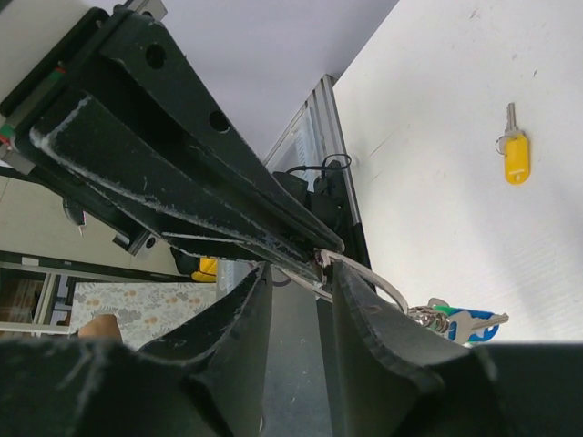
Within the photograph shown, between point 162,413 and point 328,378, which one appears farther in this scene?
point 328,378

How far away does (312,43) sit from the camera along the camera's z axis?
2.252 ft

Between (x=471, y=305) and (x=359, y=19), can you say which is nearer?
(x=471, y=305)

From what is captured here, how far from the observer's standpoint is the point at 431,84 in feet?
1.601

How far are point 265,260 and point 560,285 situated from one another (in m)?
0.257

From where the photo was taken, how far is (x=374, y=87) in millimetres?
599

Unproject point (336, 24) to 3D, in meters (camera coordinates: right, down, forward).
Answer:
(0.076, -0.325, 0.655)

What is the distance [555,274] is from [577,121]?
0.427 ft

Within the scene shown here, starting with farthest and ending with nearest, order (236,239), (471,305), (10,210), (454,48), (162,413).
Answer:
(10,210) → (454,48) → (471,305) → (236,239) → (162,413)

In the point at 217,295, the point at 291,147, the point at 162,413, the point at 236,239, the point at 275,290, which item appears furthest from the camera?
the point at 217,295

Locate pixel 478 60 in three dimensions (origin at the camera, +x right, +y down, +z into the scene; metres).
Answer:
(0.208, -0.175, 0.427)

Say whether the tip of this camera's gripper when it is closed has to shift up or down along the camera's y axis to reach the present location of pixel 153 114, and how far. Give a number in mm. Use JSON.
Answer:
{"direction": "up", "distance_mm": 58}

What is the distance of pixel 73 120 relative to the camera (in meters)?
0.124

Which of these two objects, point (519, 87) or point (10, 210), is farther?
point (10, 210)

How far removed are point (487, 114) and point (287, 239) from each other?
0.331 metres

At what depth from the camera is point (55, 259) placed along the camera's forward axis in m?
2.458

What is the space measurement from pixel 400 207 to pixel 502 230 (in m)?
0.147

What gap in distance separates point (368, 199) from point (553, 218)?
259mm

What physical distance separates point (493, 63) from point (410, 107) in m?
0.120

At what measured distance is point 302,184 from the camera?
58.4 cm

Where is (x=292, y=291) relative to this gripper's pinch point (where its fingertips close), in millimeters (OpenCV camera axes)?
(-1, 109, 537)

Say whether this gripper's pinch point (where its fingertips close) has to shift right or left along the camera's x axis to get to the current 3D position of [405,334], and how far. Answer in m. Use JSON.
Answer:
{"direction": "right", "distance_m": 0.018}

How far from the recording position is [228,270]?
991 millimetres

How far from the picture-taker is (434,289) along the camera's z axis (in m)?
0.413

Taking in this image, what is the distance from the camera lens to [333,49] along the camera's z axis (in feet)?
2.296

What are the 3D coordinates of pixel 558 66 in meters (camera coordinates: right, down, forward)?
(0.242, -0.137, 0.344)

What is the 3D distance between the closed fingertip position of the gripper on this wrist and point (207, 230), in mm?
55
